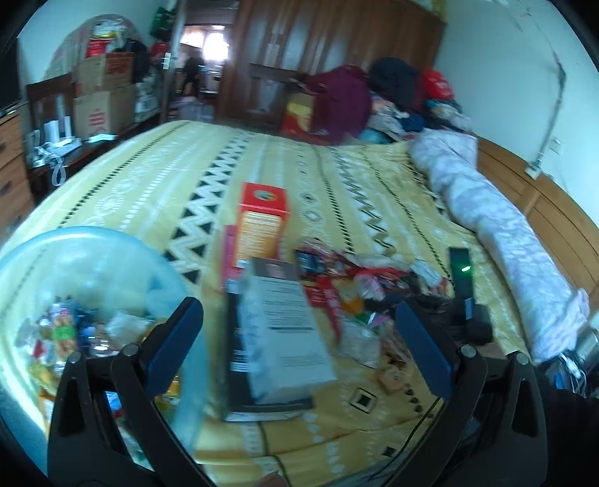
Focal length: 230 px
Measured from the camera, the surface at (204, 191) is 23.1 inches away.
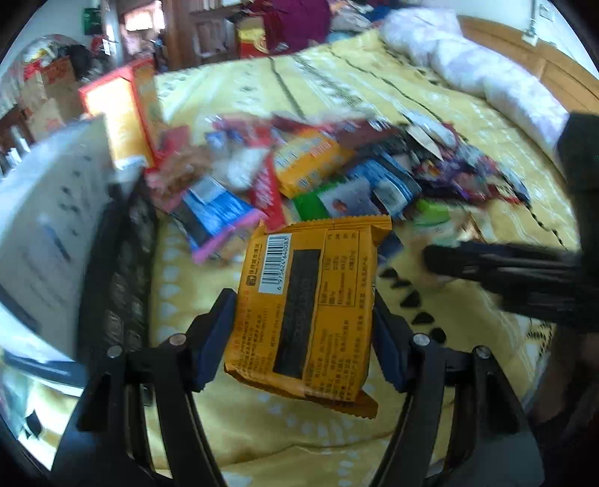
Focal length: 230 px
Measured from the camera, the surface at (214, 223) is 6.5 inches away.
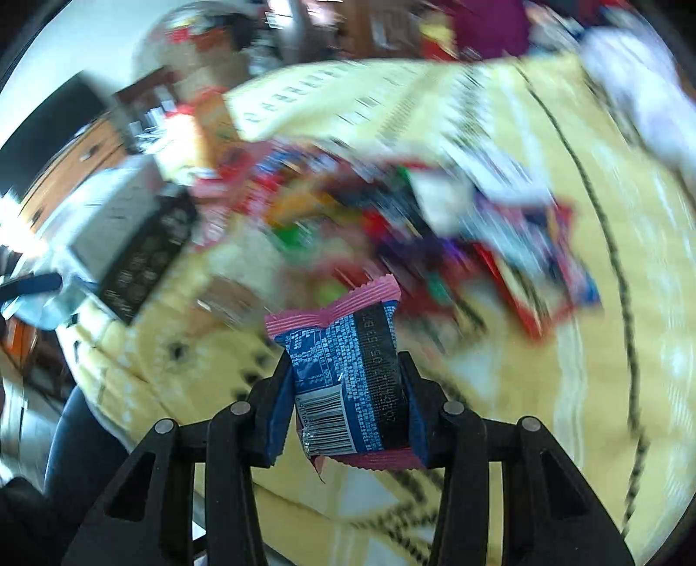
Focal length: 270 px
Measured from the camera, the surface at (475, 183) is 8.3 inches away.
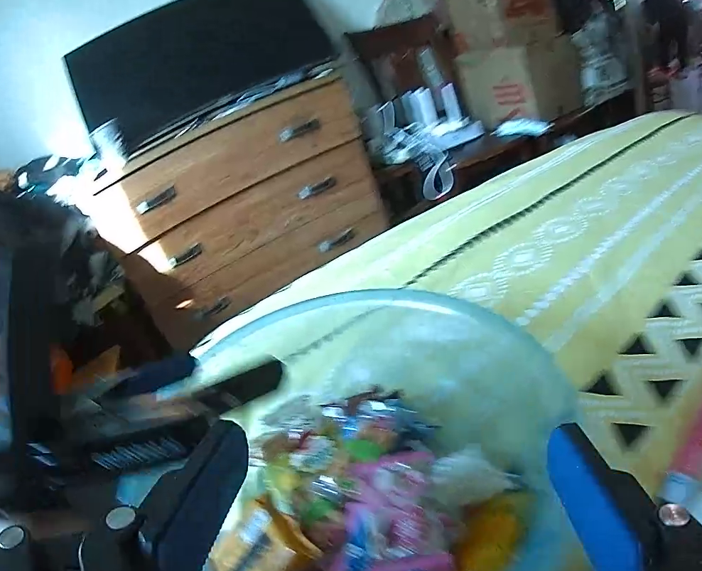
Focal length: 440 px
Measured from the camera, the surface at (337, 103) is 46.0 inches away.
